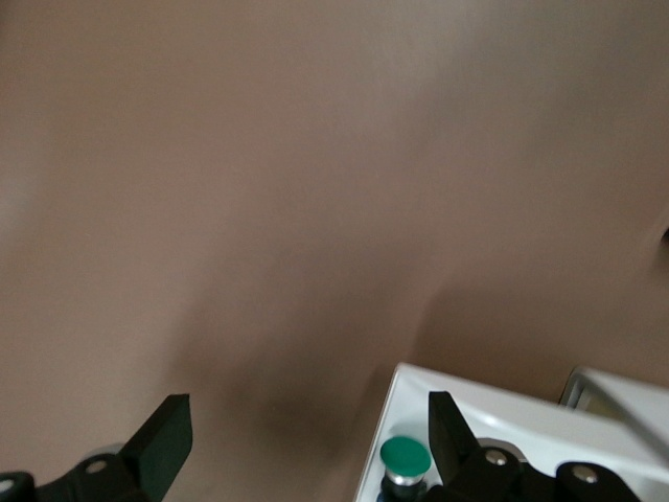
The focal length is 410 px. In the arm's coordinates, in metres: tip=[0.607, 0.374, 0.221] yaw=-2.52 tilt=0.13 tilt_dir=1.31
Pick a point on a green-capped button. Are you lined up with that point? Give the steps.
Green-capped button: at (405, 457)
Where the gripper would land: (347, 269)
Error right in the picture ≈ 0.050 m
Error up in the picture ≈ -0.119 m
Picture right, in the arm's axes = (cos(yaw), sin(yaw)) = (cos(-2.52), sin(-2.52)) = (-0.813, -0.582)
Picture up, in the arm's axes = (-sin(yaw), cos(yaw)) = (0.582, -0.813)
Move = error right · picture right + error up · picture up = 0.050 · (-0.813, -0.582) + (-0.119) · (0.582, -0.813) = (-0.110, 0.068) m
New position = tip + move = (0.607, 0.374) + (-0.110, 0.068) = (0.497, 0.442) m
Length of the move = √((-0.110)² + 0.068²) = 0.129 m
Lined up (within 0.02 m)? 0.129 ≥ 0.02, so no
